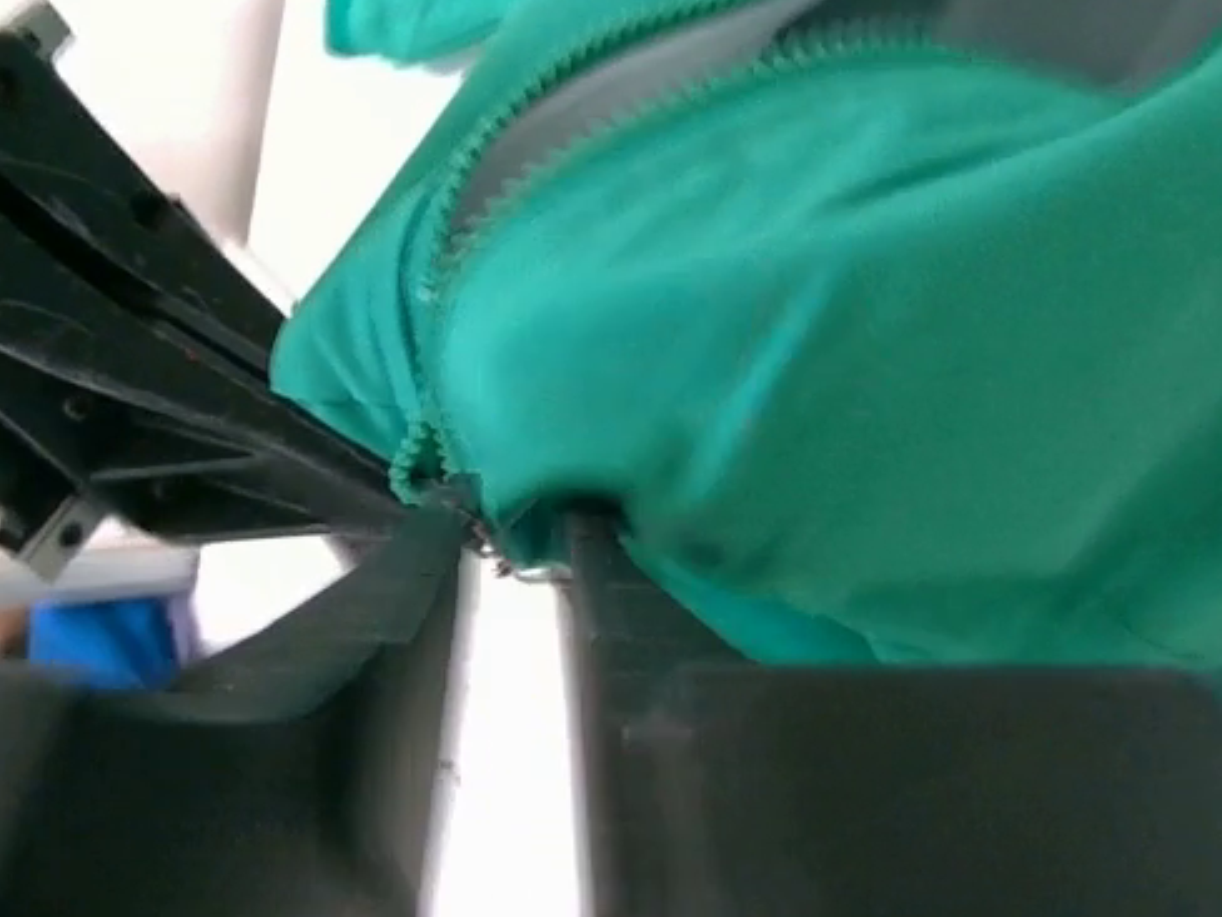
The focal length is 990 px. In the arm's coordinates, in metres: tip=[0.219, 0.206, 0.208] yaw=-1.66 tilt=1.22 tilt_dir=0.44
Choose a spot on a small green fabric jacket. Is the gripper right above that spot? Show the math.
Small green fabric jacket: at (935, 347)
Going straight down, the gripper lands at: (514, 497)
Gap right in the image ≈ 0.028 m
Gap up in the image ≈ 0.025 m
Image right, in the arm's axes = (cos(yaw), sin(yaw)) = (cos(-1.66), sin(-1.66)) = (-0.089, -0.996)
Image up, in the arm's axes = (-sin(yaw), cos(yaw)) = (0.996, -0.089)
Move = gap right × image right + gap up × image up = 0.028 × (-0.089, -0.996) + 0.025 × (0.996, -0.089) = (0.022, -0.030) m
Goal = tip + move = (0.219, 0.206) + (0.022, -0.030) = (0.241, 0.176) m
Length of the move = √(0.022² + (-0.030)²) = 0.037 m
Lined up (within 0.02 m)? 0.037 ≥ 0.02, so no
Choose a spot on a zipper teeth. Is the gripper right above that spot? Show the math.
Zipper teeth: at (426, 442)
Going straight down, the gripper lands at: (514, 497)
Gap right in the image ≈ -0.025 m
Gap up in the image ≈ 0.009 m
Image right, in the arm's axes = (cos(yaw), sin(yaw)) = (cos(-1.66), sin(-1.66)) = (-0.089, -0.996)
Image up, in the arm's axes = (-sin(yaw), cos(yaw)) = (0.996, -0.089)
Move = gap right × image right + gap up × image up = -0.025 × (-0.089, -0.996) + 0.009 × (0.996, -0.089) = (0.011, 0.024) m
Goal = tip + move = (0.219, 0.206) + (0.011, 0.024) = (0.230, 0.230) m
Length of the move = √(0.011² + 0.024²) = 0.026 m
Lined up (within 0.02 m)? 0.026 ≥ 0.02, so no
